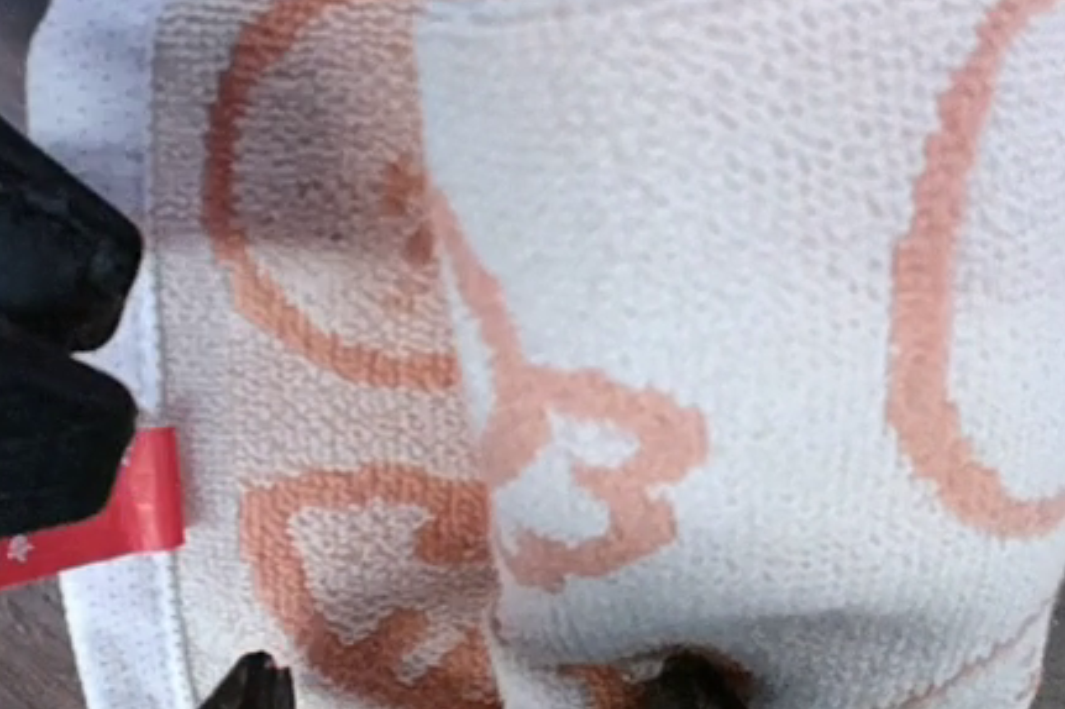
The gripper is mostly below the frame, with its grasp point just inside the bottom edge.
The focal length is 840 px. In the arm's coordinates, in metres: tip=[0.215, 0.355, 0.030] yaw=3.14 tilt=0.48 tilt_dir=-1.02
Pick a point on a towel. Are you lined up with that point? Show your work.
Towel: at (604, 312)
Going straight down, the gripper lands at: (473, 683)
Gap right in the image ~ 0.018 m
Gap up in the image ~ 0.050 m
Image right, in the arm's axes = (cos(yaw), sin(yaw)) = (cos(3.14), sin(3.14)) = (-1.000, 0.002)
Image up, in the arm's axes = (-sin(yaw), cos(yaw)) = (-0.002, -1.000)
Move = gap right * image right + gap up * image up = 0.018 * (-1.000, 0.002) + 0.050 * (-0.002, -1.000) = (-0.018, -0.050) m
Target = tip + move = (0.215, 0.355) + (-0.018, -0.050) = (0.197, 0.305) m
Length of the move = sqrt((-0.018)**2 + (-0.050)**2) = 0.053 m
Lined up (within 0.02 m)? 0.053 >= 0.02, so no
